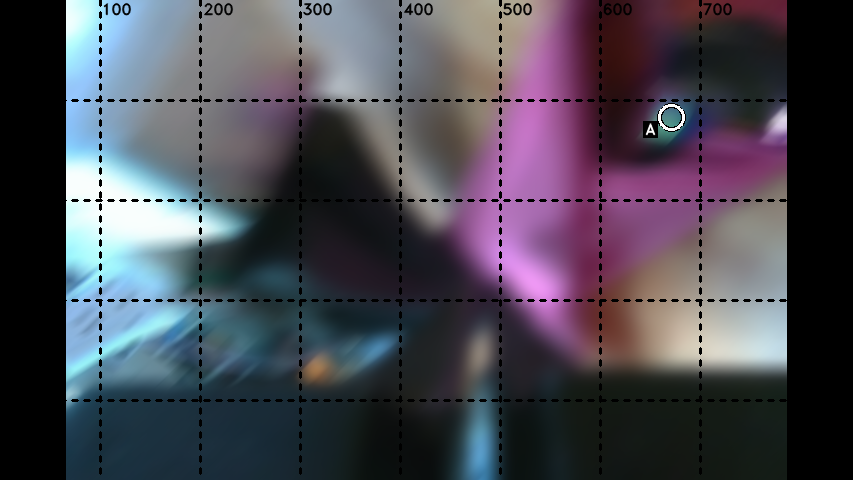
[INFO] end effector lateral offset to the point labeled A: right 36 millimeters
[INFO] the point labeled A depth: 96 millimeters
